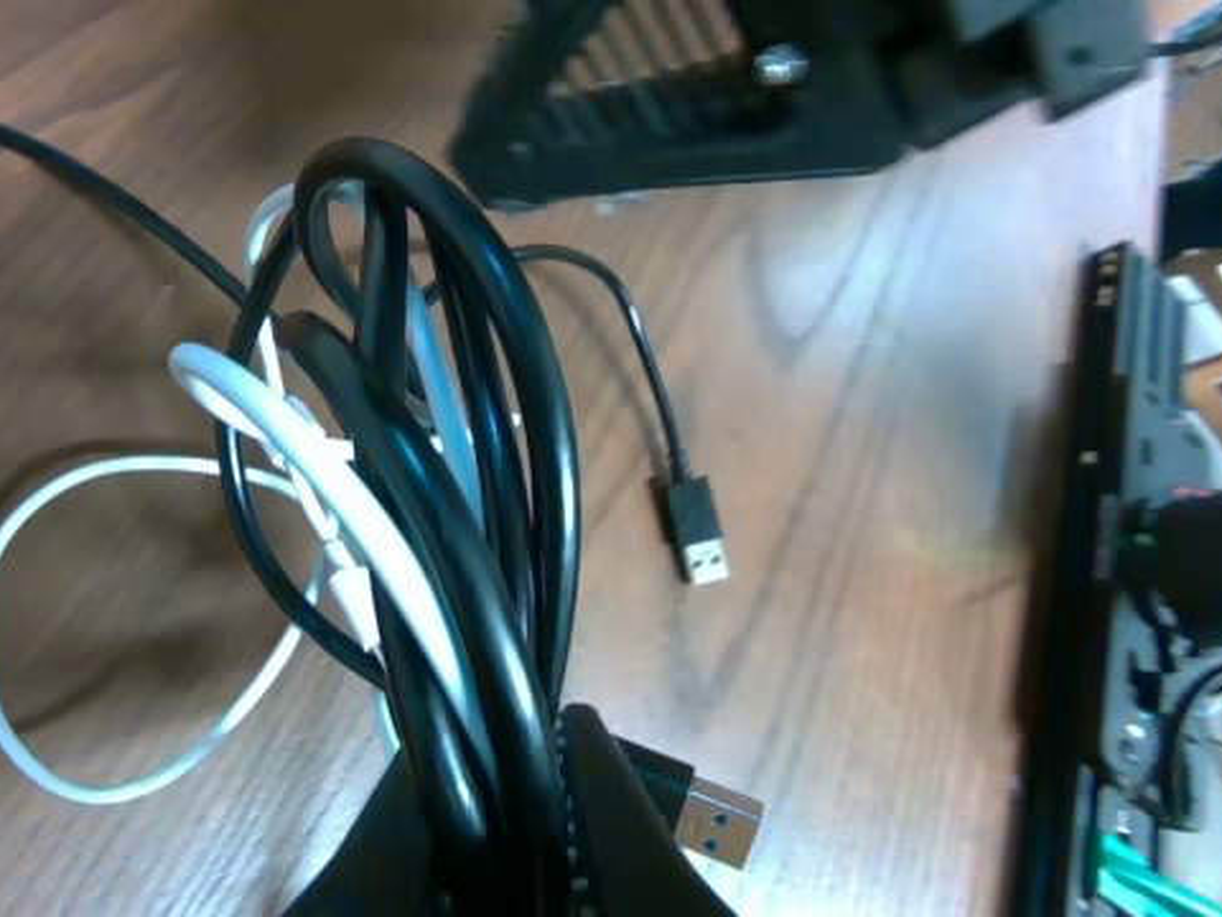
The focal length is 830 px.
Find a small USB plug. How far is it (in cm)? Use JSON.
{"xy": [691, 505], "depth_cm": 26.7}
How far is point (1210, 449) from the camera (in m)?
0.419
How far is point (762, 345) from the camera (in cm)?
31.6
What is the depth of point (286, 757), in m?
0.196
